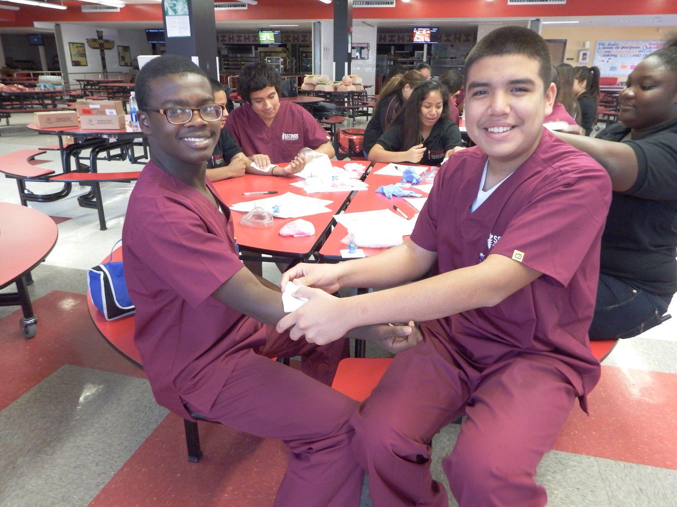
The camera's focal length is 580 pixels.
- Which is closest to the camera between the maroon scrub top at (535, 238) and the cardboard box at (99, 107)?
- Closer: the maroon scrub top
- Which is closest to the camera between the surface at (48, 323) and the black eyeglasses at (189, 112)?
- Closer: the black eyeglasses at (189, 112)
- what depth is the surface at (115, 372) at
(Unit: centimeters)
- Looks like 180.8 centimeters.
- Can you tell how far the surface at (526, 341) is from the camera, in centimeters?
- I'd say 111.4 centimeters.
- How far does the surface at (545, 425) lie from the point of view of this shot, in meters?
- Estimated at 1.045 meters.
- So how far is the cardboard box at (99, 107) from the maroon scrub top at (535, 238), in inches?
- The distance is about 128.4 inches.
